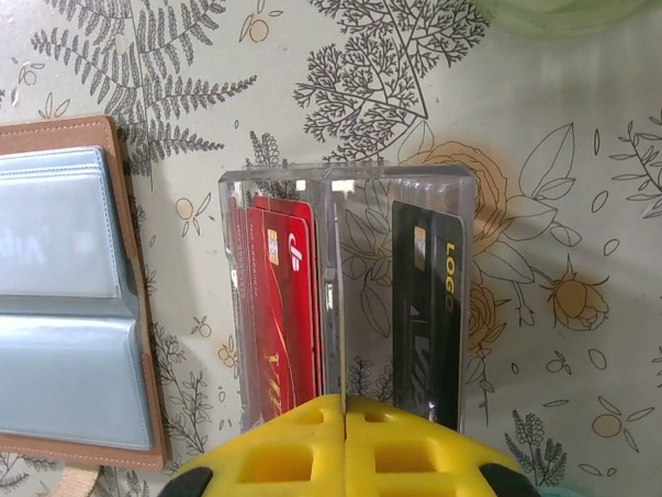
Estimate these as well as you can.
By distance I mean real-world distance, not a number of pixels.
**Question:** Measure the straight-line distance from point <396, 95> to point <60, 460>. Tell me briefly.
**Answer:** Roughly 0.231 m.

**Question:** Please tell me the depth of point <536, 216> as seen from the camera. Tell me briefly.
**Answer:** Its depth is about 0.142 m.

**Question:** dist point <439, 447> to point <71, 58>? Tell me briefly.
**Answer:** ~0.196 m

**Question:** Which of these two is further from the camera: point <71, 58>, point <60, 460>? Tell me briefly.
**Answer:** Point <60, 460> is the more distant one.

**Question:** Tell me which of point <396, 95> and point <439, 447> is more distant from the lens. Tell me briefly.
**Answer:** Probably point <396, 95>.

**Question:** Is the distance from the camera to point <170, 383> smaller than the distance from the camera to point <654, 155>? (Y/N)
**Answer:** N

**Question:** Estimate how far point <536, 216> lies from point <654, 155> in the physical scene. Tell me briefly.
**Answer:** Best guess: 0.039 m.

